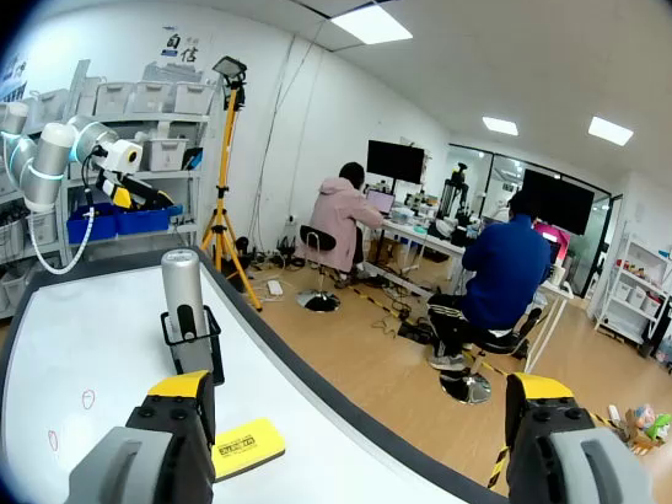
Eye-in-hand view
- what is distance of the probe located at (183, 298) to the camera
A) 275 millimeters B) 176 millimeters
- A) 275 millimeters
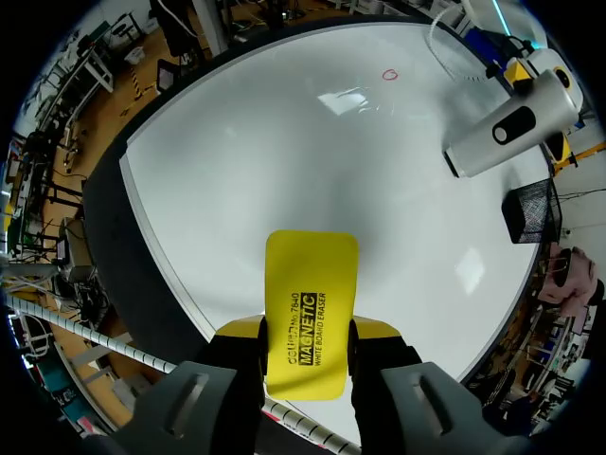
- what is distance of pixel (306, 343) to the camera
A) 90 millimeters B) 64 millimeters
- A) 90 millimeters
